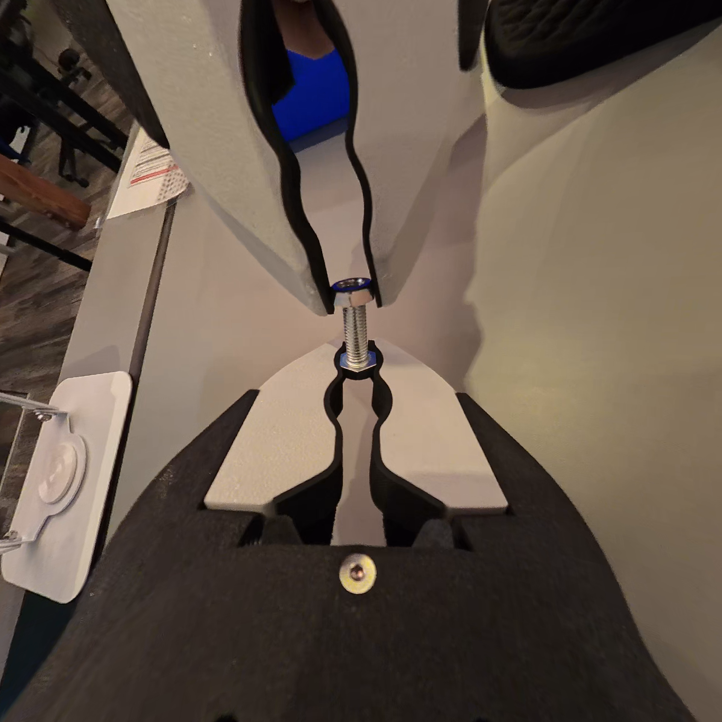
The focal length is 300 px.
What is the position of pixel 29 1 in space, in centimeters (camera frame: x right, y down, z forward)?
(-385.7, -418.6, 352.9)

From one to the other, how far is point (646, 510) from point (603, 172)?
0.666 feet

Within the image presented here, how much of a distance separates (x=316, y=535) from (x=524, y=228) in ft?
0.838

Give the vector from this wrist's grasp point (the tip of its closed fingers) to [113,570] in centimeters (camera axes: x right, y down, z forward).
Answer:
(-4.2, 4.4, -9.2)

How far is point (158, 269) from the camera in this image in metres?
0.385

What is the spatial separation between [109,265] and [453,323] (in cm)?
50.2

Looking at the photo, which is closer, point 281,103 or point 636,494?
point 636,494

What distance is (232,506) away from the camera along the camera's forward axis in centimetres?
6.3

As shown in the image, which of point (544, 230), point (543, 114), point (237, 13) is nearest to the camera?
point (237, 13)

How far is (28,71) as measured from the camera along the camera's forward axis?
1.528m

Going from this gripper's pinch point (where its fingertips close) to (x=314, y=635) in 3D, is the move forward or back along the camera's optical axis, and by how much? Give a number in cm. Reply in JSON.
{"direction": "back", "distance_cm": 10.2}

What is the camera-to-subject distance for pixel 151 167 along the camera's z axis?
46.7cm

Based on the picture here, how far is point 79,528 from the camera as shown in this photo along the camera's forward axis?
0.999ft

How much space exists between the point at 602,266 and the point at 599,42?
16.4cm

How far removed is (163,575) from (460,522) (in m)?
0.055

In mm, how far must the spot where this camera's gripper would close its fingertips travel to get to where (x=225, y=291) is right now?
235

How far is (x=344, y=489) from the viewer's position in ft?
0.688

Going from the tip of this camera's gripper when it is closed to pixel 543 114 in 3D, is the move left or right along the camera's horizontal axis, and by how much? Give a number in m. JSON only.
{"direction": "right", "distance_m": 0.137}

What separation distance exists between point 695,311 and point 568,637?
0.198m

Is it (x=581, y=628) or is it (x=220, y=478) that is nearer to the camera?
(x=581, y=628)

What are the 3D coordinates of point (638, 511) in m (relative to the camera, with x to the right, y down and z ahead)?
(0.135, 0.073, 0.148)

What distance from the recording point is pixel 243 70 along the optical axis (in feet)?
0.206

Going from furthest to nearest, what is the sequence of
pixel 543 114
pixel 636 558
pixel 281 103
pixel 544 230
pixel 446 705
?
pixel 281 103 > pixel 543 114 > pixel 544 230 > pixel 636 558 > pixel 446 705

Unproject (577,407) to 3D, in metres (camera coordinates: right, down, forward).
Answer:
(0.121, 0.026, 0.169)

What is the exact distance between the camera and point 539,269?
198mm

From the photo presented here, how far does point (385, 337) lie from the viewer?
0.753 feet

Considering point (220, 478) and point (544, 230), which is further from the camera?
point (544, 230)
